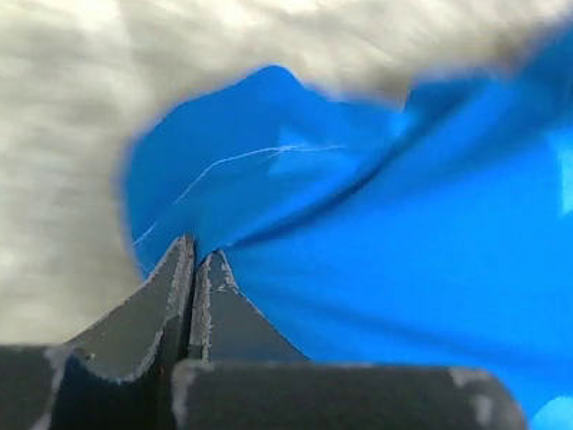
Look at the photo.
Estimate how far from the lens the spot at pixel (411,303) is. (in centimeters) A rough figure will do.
26 centimeters.
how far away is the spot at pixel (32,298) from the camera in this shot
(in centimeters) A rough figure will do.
25 centimeters.
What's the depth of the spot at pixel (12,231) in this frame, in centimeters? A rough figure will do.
24 centimeters.
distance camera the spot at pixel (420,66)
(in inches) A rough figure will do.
14 inches.
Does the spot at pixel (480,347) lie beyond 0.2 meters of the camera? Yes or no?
Yes.
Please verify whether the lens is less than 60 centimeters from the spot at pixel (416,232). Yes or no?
Yes.
